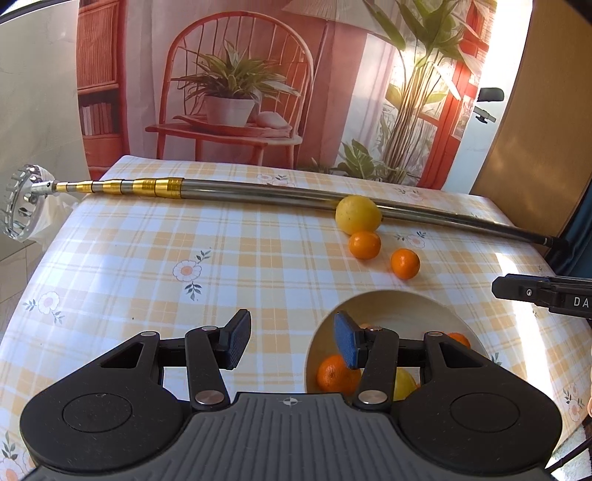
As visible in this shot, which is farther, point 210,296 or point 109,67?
point 109,67

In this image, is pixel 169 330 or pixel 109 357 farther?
pixel 169 330

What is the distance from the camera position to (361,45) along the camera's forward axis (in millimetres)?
554

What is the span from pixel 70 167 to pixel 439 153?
4.469 feet

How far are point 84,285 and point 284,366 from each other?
22.3cm

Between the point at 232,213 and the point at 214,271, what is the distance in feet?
0.36

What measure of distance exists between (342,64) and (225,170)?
17.48 inches

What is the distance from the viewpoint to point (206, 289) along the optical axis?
26.6cm

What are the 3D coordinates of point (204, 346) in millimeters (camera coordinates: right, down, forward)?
(-29, 33, 86)

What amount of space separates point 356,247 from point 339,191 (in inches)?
6.73

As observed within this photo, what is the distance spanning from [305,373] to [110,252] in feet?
0.83

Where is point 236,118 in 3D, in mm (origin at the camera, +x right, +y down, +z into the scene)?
(-151, -362, 698)

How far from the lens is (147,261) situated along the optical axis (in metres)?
0.28

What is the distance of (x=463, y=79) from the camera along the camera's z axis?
578 millimetres

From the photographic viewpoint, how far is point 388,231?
0.40 metres

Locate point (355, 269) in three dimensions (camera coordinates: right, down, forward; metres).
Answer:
(0.076, 0.024, 0.322)

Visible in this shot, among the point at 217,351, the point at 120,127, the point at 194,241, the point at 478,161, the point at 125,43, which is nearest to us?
the point at 217,351

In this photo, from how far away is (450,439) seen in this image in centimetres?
3.9

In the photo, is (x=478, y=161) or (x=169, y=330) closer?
(x=169, y=330)

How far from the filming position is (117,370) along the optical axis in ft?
0.20

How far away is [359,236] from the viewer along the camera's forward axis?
327mm

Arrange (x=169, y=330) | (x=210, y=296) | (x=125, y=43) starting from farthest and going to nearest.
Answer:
(x=125, y=43) → (x=210, y=296) → (x=169, y=330)

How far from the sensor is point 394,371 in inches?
2.83
